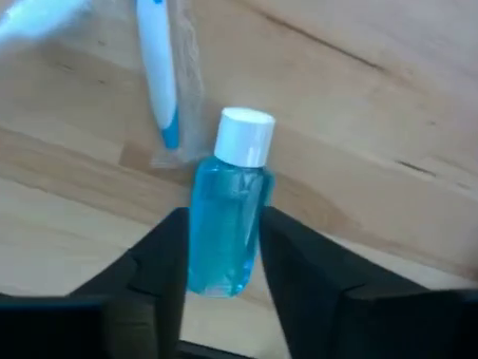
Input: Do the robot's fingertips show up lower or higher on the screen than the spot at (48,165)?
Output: lower
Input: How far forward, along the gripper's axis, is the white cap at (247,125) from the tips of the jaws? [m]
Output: 0.036
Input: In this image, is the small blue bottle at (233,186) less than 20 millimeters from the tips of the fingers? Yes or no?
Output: no
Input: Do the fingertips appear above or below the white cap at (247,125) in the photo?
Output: below
